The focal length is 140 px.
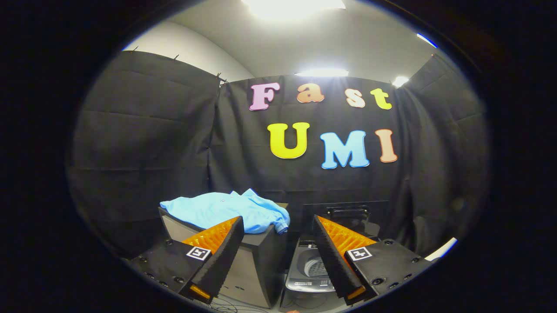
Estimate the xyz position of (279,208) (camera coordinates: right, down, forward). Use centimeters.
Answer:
(-0.8, 15.7, 39.9)

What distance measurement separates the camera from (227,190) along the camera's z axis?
3.331ft

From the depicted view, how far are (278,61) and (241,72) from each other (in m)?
0.73

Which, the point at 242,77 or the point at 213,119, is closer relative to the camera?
the point at 213,119

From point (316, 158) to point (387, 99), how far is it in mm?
964

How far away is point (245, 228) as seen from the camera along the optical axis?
0.869ft

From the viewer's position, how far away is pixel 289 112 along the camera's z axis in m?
1.10

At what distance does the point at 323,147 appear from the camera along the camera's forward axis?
1.01m

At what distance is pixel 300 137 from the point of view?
3.483 ft

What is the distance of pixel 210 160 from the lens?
1012 mm

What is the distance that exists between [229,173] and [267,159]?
1.022 ft

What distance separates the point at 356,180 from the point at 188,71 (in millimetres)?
1715

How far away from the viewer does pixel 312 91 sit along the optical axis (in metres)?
1.09

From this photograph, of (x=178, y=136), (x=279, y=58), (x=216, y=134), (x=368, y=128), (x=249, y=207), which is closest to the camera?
(x=249, y=207)

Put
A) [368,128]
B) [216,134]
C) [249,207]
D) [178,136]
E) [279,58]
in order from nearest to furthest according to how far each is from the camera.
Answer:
[249,207] → [178,136] → [368,128] → [216,134] → [279,58]

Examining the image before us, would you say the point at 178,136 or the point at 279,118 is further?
the point at 279,118

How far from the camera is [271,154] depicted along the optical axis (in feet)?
3.53

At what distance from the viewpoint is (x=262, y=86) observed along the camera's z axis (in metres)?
1.15

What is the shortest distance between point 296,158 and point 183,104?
100.7cm

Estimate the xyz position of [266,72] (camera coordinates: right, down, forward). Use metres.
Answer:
(-0.310, -2.102, 2.340)

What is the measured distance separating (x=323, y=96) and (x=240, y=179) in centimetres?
103.8

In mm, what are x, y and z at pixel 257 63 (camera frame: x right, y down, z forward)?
(-467, -2143, 2025)

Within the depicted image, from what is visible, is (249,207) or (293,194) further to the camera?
(293,194)
